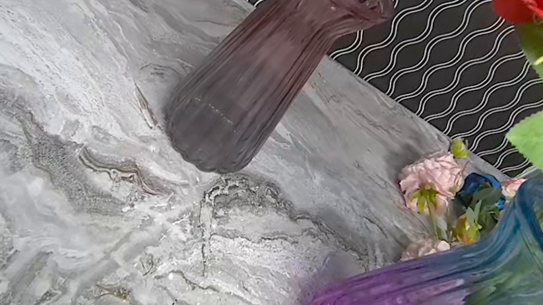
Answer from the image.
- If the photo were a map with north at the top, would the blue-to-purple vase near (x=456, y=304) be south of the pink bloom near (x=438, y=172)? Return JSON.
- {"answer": "yes"}
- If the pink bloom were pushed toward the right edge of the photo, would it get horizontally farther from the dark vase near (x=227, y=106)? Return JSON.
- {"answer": "yes"}
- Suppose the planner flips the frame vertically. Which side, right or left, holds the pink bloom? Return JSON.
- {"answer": "right"}
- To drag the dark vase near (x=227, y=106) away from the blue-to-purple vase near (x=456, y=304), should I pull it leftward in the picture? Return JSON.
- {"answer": "yes"}
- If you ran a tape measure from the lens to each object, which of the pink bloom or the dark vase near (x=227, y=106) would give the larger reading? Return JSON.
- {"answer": "the pink bloom"}
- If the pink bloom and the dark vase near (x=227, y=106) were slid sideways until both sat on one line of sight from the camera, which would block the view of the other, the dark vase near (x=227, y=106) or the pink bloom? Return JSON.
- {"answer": "the dark vase"}
